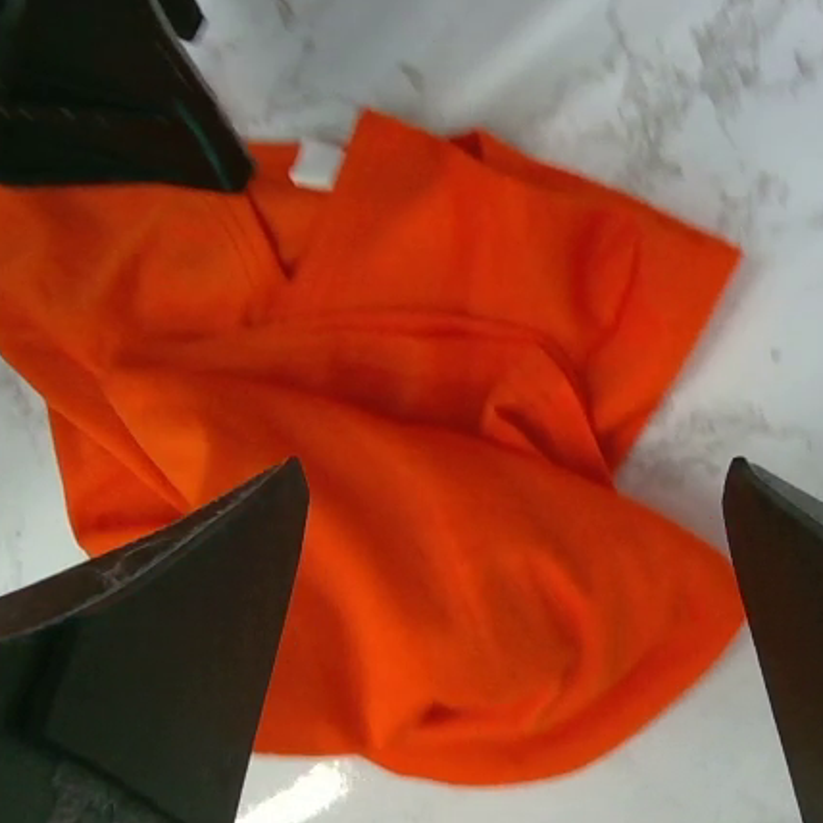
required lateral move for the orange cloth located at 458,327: Left.
